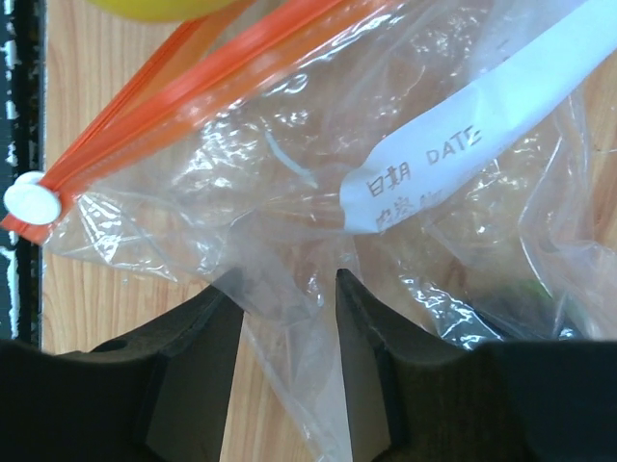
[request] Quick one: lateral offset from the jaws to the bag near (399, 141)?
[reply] right: 3 cm
